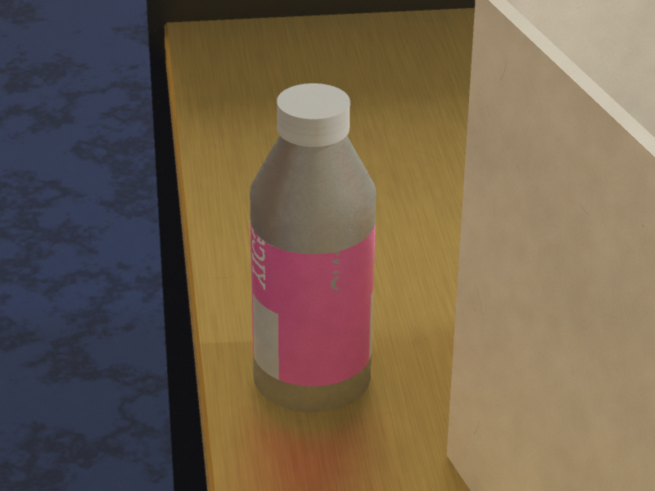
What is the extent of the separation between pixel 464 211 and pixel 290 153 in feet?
0.270

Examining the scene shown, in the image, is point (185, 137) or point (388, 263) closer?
point (388, 263)

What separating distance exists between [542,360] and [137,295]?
134.0 centimetres

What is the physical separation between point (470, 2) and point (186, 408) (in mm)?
374

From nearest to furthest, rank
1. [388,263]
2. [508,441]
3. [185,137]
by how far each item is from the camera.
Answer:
[508,441]
[388,263]
[185,137]

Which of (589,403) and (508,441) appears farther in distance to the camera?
(508,441)

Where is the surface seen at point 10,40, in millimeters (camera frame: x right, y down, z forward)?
(-459, -296, 2444)

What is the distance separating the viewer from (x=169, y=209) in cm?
114.8

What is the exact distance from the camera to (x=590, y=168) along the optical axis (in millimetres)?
550

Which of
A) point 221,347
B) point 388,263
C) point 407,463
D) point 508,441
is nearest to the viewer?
point 508,441

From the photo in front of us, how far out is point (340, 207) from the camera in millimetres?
698

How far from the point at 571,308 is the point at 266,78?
0.459 meters

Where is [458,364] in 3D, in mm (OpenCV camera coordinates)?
(54, 49, 694)

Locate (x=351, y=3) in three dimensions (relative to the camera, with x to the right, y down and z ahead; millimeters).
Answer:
(15, -154, 1079)

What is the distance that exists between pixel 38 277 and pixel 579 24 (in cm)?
140.0

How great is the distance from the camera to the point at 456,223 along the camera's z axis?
0.880m

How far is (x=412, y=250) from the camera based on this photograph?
0.859m

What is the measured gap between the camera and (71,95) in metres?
2.311

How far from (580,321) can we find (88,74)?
1.848m

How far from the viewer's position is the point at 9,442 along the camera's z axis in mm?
1710

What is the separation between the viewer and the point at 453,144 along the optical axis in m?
0.947

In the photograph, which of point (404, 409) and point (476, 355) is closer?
point (476, 355)

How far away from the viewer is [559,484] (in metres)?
0.623
